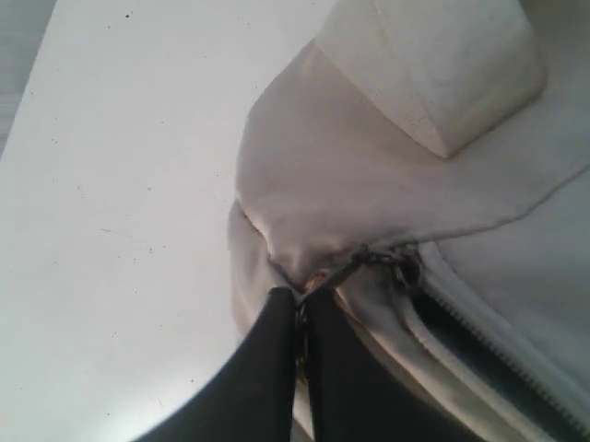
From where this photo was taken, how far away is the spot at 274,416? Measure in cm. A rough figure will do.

It's roughly 7 cm from the lens.

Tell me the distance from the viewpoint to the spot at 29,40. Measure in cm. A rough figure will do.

That's 43 cm.

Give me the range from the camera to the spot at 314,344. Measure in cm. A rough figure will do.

It's about 9 cm away.

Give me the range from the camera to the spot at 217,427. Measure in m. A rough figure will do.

It's about 0.06 m away.

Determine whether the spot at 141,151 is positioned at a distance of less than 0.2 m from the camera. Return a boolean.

False

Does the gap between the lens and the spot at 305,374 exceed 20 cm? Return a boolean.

False

